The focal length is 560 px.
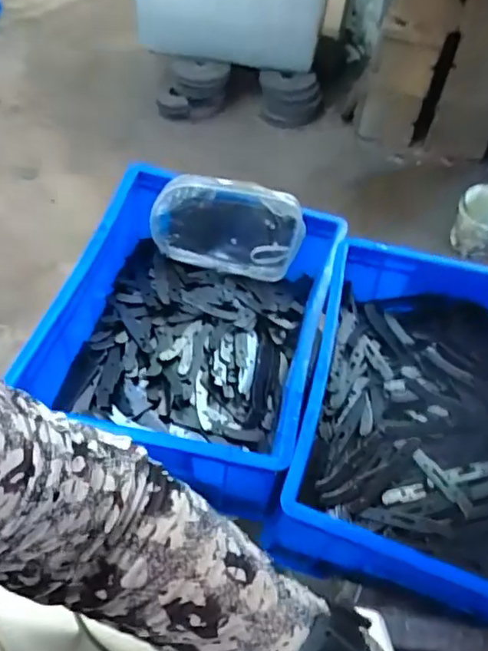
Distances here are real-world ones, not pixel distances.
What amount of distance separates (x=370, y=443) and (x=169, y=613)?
1.417ft

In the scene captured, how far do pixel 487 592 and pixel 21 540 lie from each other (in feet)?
1.393

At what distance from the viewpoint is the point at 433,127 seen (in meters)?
2.101

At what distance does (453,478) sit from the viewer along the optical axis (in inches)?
25.01

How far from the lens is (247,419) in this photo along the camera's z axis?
2.122 feet

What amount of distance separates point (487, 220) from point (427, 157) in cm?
42.5

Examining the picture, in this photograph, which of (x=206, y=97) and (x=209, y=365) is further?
(x=206, y=97)

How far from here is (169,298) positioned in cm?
75.7

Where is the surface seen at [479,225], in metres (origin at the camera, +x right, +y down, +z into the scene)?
(0.678, -0.256, 1.788)

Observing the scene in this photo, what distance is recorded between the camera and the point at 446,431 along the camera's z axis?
2.207 feet

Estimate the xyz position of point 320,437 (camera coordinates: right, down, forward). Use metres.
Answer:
(0.084, 0.138, 0.639)

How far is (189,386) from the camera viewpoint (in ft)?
2.150

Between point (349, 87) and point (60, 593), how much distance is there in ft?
7.431

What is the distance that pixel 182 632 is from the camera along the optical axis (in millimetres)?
261

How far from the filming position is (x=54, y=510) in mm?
224

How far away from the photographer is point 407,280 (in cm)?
77.1

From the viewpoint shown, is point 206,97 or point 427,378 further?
point 206,97

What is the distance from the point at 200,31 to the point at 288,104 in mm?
463

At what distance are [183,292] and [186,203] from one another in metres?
0.113

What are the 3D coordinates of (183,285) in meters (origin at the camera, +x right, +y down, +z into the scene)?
(-0.086, -0.040, 0.778)
